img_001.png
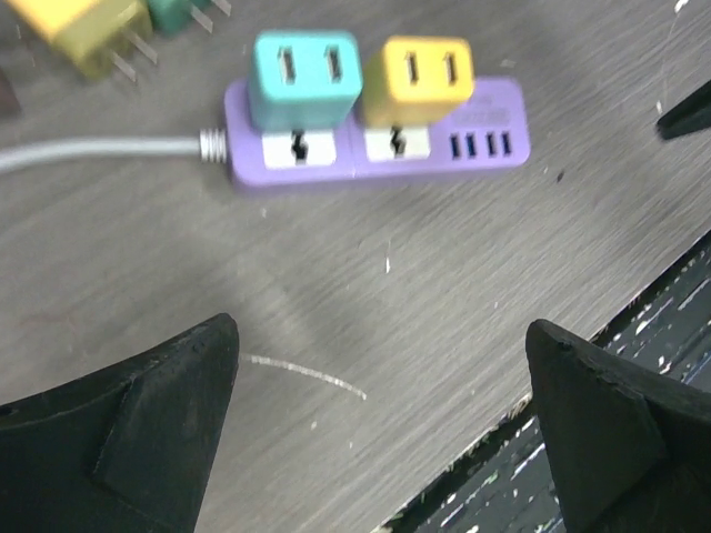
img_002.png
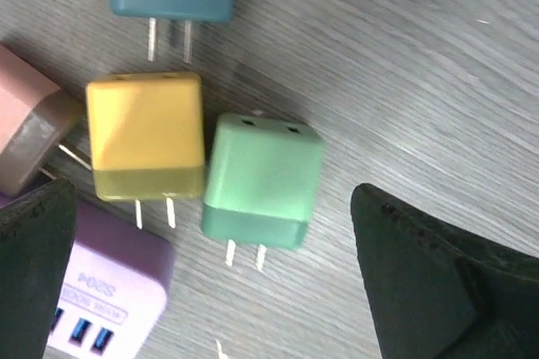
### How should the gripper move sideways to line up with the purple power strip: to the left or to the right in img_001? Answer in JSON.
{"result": "right"}

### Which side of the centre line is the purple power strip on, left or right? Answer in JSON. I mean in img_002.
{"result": "left"}

